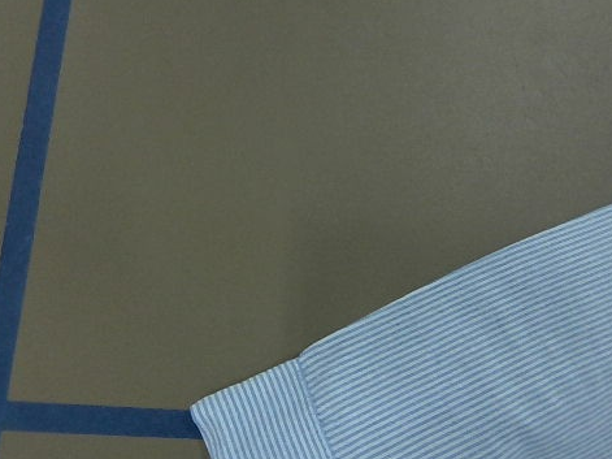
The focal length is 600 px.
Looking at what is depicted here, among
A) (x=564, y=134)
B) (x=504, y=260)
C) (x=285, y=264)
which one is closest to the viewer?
(x=285, y=264)

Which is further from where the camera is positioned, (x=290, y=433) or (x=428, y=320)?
(x=428, y=320)

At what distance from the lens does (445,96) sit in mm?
268

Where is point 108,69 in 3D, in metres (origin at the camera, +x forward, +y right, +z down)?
(0.232, -0.076, -0.062)

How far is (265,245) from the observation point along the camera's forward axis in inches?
9.33

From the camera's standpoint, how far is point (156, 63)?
0.238 m

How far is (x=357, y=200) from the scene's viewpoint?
25.0cm

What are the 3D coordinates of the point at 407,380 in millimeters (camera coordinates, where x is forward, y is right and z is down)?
(238, 40, 59)

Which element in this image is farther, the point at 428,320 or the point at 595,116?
the point at 595,116

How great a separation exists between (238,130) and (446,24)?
0.111 m

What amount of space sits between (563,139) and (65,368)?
233mm

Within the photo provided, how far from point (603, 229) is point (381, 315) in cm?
11.4

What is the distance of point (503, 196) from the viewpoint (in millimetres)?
267

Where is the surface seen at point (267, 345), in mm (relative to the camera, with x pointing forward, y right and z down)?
(231, -15, 44)

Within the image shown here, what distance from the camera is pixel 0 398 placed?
205 millimetres

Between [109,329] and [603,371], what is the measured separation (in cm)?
20.3

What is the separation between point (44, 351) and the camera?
211 mm

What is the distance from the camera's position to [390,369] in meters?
0.238

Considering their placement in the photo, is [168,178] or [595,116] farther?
[595,116]

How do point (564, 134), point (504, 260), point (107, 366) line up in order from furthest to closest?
point (564, 134), point (504, 260), point (107, 366)

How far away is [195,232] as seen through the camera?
0.231 metres

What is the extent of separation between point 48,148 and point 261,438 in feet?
0.433
